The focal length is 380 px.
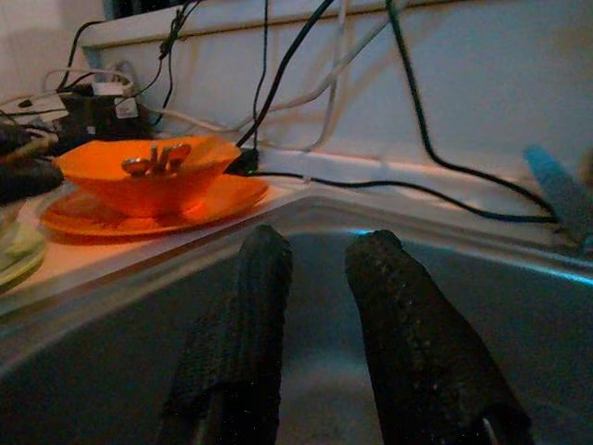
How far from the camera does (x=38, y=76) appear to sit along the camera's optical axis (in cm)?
72.6

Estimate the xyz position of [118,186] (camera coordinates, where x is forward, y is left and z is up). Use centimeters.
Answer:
(31.8, 15.1, 2.6)

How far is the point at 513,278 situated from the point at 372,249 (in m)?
0.255

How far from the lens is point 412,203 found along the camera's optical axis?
0.398m

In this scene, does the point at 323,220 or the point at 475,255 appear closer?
the point at 475,255

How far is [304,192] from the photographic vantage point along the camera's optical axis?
45.0 centimetres

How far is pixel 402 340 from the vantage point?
6.4 centimetres

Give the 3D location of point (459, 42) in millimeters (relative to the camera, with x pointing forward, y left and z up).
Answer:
(338, -149, 159)

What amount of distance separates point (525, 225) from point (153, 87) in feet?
2.021

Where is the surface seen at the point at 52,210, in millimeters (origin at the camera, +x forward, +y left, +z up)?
(372, 242, 6)

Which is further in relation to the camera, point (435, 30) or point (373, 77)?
point (373, 77)

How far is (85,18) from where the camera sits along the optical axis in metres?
0.761

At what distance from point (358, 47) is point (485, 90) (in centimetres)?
13.5

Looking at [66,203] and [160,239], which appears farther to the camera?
[66,203]

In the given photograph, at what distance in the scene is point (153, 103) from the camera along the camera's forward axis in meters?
0.676

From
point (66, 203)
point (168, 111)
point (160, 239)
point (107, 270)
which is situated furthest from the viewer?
point (168, 111)

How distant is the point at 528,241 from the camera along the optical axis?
0.310 meters

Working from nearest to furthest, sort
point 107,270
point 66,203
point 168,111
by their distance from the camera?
point 107,270
point 66,203
point 168,111

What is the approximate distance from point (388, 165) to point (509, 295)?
0.191 metres

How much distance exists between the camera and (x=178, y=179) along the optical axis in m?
0.328

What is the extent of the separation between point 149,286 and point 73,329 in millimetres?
55

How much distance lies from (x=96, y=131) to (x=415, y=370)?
69.0cm

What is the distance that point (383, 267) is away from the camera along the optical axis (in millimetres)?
79
